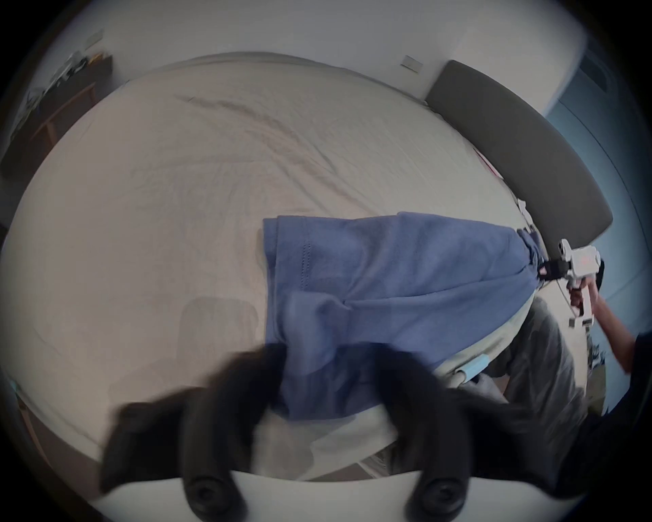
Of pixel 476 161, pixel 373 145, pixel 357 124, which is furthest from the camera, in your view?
pixel 476 161

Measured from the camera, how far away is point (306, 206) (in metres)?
0.17

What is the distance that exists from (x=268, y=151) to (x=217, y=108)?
0.573 feet

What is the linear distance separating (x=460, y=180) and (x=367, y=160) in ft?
0.93

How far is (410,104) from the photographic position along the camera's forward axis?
691 mm

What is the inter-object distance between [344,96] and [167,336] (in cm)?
61.5

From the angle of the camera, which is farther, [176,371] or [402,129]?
[402,129]

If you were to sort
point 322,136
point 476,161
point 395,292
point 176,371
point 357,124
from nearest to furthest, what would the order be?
point 176,371, point 395,292, point 322,136, point 357,124, point 476,161

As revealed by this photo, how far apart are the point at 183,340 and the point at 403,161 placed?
361 millimetres

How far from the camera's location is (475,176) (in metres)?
0.44

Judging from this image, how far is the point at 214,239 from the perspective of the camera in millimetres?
129

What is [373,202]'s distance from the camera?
201 mm

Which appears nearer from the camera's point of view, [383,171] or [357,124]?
[383,171]

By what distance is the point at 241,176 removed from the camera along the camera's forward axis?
16.4 centimetres

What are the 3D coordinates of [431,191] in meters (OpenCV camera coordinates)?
(0.166, -0.112, 0.264)

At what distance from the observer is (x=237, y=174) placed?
0.16 m

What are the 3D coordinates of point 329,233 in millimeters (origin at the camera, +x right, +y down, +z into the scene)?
(3, -24, 158)

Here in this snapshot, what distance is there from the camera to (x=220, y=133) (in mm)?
188

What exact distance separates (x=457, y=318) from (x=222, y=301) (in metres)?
0.21

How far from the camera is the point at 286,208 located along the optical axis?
0.16 meters

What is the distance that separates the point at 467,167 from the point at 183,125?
2.333 ft

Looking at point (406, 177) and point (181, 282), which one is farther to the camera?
point (406, 177)

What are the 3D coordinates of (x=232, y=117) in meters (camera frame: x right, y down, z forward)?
(-0.139, -0.214, 0.212)
